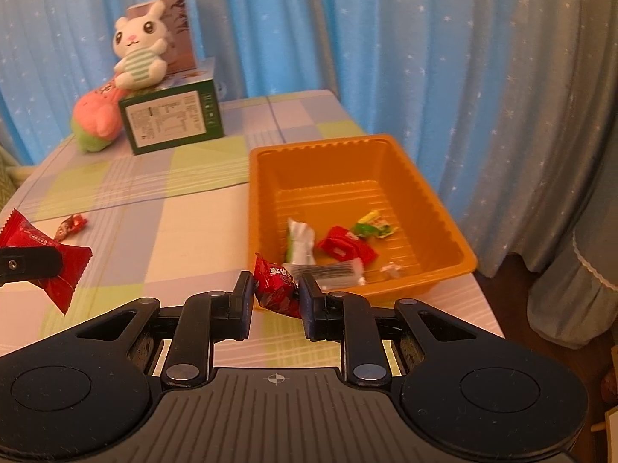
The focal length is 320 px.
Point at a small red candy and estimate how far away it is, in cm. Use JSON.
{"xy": [341, 244], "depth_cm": 35.6}
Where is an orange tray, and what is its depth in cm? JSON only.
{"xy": [330, 183], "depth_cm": 48.7}
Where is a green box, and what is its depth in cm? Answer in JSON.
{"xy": [178, 111], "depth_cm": 61.1}
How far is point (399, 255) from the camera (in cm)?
36.7
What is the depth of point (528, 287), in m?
1.065
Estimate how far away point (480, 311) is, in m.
0.284
